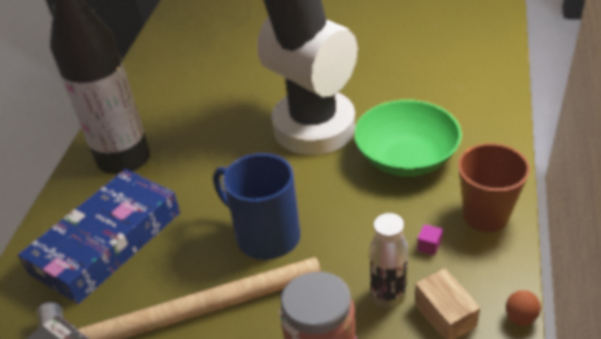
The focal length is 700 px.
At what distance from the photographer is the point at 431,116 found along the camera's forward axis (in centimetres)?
100.3

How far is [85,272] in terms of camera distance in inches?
32.74

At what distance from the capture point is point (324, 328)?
0.61 meters

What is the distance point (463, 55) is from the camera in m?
1.17

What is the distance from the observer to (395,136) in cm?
101.5

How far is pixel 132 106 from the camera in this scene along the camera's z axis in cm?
97.3

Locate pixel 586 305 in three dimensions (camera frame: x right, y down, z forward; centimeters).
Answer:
(54.9, 25.7, 127.9)

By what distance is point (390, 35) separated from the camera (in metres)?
1.23

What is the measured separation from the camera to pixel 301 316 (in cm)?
61.7

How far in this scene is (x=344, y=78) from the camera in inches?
38.00
